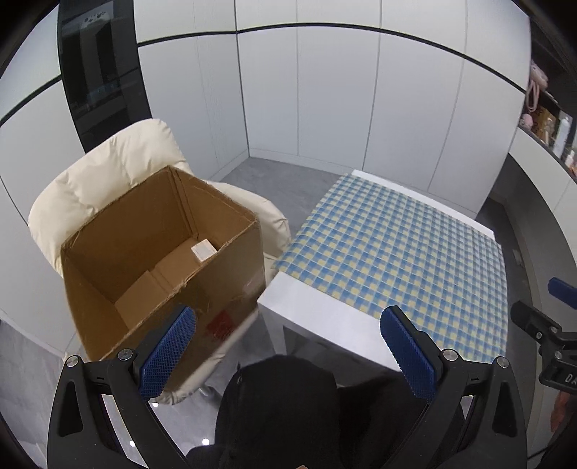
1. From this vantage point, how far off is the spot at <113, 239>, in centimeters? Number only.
35.3
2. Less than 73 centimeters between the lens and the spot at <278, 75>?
Nope.
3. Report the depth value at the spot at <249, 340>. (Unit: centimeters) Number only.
79.6
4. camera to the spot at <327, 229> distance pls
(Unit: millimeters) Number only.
510
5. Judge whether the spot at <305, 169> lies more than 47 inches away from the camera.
Yep.
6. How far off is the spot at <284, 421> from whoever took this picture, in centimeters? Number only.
18.5
